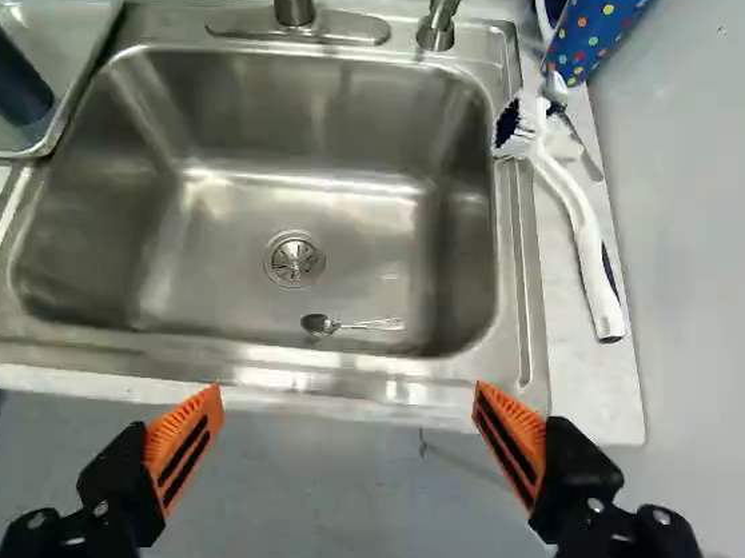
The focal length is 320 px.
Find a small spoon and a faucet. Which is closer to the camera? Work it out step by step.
Small spoon: pixel (351, 325), depth ≈ 52.6 cm
Faucet: pixel (295, 3), depth ≈ 38.8 cm
Compare the depths: 38.8 < 52.6
Closer to the camera: faucet
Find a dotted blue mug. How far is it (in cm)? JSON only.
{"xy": [600, 23], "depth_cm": 33.4}
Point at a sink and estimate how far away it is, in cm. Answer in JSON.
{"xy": [306, 187], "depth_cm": 58.4}
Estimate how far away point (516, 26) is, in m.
0.429
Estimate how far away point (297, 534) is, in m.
1.013
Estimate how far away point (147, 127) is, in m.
0.508
